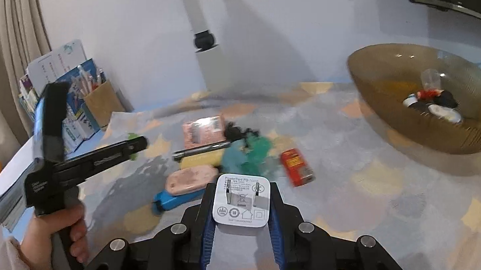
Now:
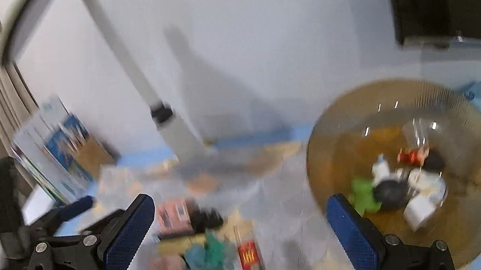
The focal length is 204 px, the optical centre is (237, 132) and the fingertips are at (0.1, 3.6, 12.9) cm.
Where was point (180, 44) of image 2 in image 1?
out of view
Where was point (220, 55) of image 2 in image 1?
[266, 4]
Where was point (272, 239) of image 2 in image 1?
[316, 149]
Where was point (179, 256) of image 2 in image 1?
[209, 165]
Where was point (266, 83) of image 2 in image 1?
[301, 35]
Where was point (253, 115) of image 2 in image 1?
[285, 61]
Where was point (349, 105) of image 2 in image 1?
[375, 51]
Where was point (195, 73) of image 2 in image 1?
[240, 16]
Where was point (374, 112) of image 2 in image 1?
[396, 61]
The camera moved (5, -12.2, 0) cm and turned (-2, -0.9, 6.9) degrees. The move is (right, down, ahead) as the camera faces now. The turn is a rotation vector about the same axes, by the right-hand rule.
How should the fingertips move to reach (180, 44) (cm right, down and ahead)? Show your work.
Same point in image 1: out of view, so can't triangulate
Depth by eye ≈ 27.8 cm
Right of the camera ≈ -8.7 cm
Down from the camera ≈ -13.4 cm
Offset = (right, down, depth) - fingertips = (-8.7, -13.4, 27.8) - (0.1, 3.6, 12.9) = (-8.8, -17.0, 14.9) cm
Between the fingers? no
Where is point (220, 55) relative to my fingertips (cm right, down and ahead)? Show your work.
Same point in image 1: (266, 4)
Lens distortion: too large to triangulate
Depth by eye ≈ 28.1 cm
Right of the camera ≈ -2.5 cm
Down from the camera ≈ -11.3 cm
Offset = (right, down, depth) - fingertips = (-2.5, -11.3, 28.1) - (0.1, 3.6, 12.9) = (-2.6, -14.9, 15.2) cm
Between the fingers? no
